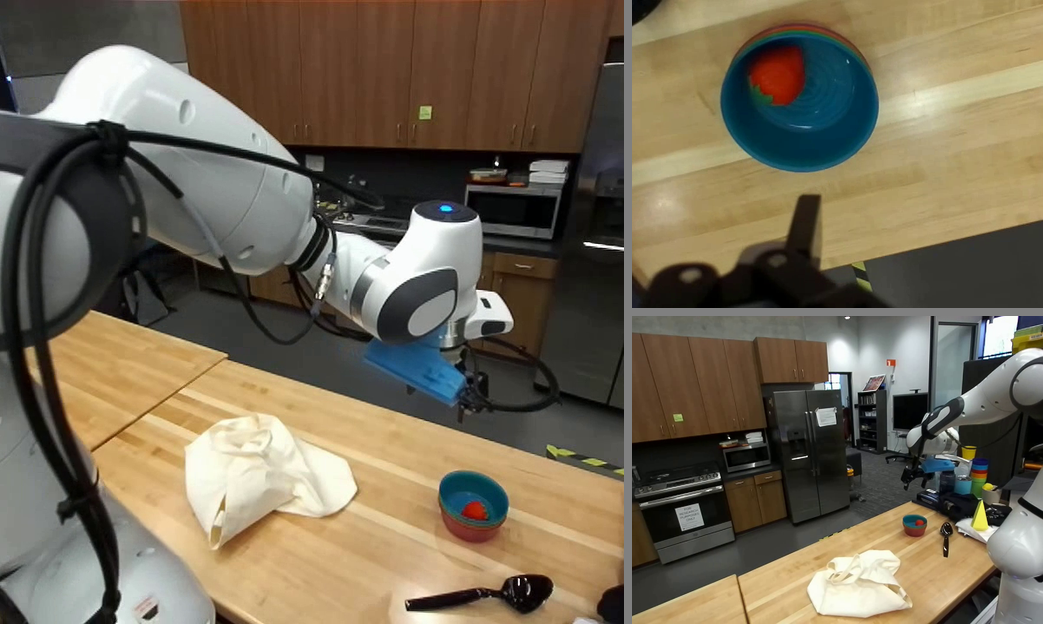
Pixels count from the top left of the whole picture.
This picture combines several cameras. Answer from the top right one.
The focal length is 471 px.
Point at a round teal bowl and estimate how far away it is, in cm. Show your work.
Position in the image: (802, 149)
Endpoints: (799, 23), (799, 172)
Apparent size = 172 - 23 = 149 px
Physical size: about 12.3 cm
Distance = focal length * physical size / apparent size = 471 * 12.3 / 149 = 38.9 cm
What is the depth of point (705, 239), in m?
0.508
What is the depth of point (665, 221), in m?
0.490
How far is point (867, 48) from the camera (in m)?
0.408
